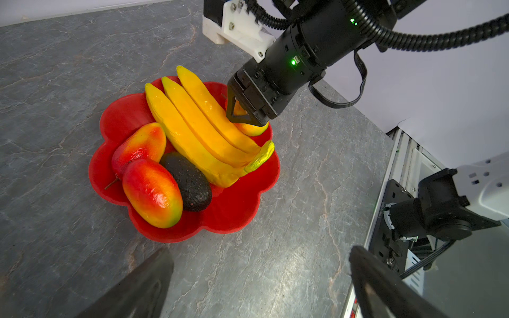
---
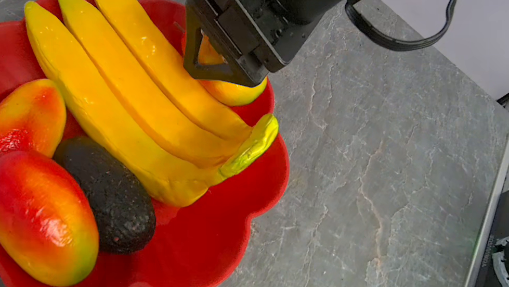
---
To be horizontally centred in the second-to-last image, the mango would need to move right.
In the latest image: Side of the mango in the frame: left.
